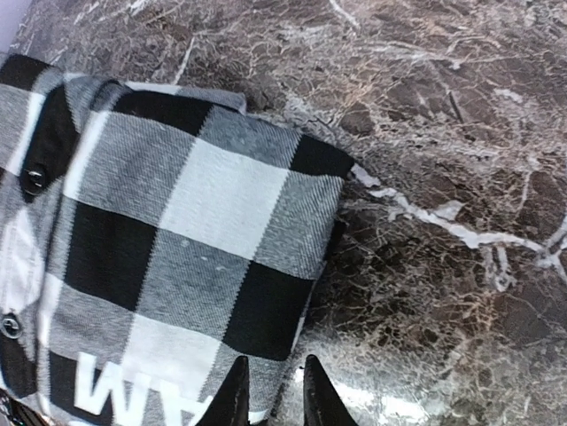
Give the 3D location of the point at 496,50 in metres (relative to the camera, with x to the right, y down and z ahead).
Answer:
(0.114, -0.084, 0.112)

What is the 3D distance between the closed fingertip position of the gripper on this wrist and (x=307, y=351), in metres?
0.05

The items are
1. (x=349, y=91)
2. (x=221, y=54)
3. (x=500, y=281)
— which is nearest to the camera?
(x=500, y=281)

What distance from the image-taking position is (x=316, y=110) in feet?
0.47

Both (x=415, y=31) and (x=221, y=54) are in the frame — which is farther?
(x=221, y=54)

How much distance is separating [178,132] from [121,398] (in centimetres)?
13.8

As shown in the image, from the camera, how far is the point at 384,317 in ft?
0.42

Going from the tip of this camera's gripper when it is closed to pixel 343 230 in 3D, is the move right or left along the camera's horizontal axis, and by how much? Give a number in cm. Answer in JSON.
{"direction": "right", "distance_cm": 3.1}

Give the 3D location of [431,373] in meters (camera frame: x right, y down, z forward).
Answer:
(0.074, 0.075, 0.116)

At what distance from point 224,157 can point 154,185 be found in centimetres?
3.3

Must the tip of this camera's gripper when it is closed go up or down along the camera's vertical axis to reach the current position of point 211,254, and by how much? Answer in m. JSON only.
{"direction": "up", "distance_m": 0.035}

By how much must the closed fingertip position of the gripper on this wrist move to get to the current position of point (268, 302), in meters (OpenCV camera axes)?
(-0.003, -0.016, 0.026)

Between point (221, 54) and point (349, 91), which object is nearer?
point (349, 91)

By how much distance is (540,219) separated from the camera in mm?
103

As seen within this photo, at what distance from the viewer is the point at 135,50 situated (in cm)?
19.5

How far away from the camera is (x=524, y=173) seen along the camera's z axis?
10.7 cm

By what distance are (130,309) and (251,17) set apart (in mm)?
177

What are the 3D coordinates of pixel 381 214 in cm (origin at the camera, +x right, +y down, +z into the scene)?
(4.7, 0.0, 13.1)

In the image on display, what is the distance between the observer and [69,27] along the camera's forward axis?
246 millimetres

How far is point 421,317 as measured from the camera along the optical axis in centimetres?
12.1

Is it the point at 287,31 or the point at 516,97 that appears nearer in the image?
the point at 516,97

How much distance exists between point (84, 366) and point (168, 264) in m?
0.08

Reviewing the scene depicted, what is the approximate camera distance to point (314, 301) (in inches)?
5.46

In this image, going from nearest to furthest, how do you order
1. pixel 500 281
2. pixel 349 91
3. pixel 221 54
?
pixel 500 281 → pixel 349 91 → pixel 221 54

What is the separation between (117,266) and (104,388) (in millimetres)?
72

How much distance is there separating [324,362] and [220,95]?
14.5cm

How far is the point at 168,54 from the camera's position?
0.18 meters
